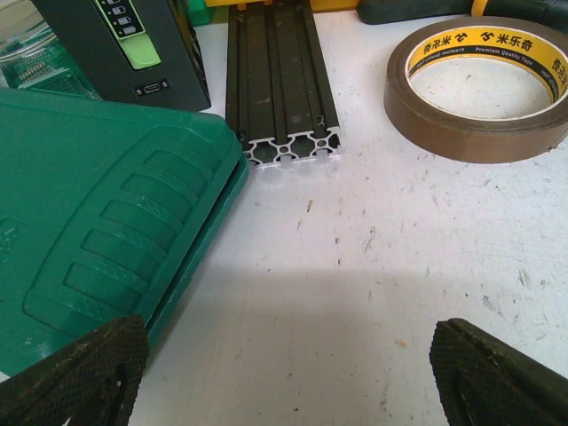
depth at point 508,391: 0.063 m
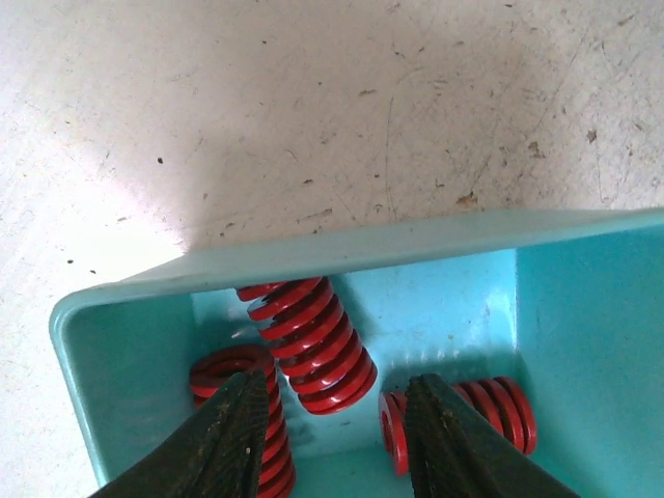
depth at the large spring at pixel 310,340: 0.126 m
